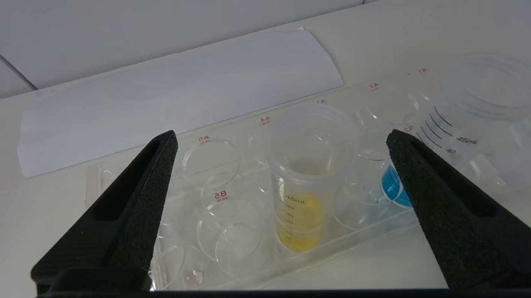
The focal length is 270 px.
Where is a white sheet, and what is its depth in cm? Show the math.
Location: (191, 91)
Endpoints: (19, 141), (325, 50)
Size in the image = √((325 − 19)² + (141 − 50)²) = 319 px
True size ≈ 31.4 cm
Depth = focal length × true size ÷ size in the image = 270 × 31.4 ÷ 319 = 26.6 cm
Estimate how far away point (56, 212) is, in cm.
21.0
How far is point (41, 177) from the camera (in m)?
0.227
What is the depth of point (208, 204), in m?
0.205
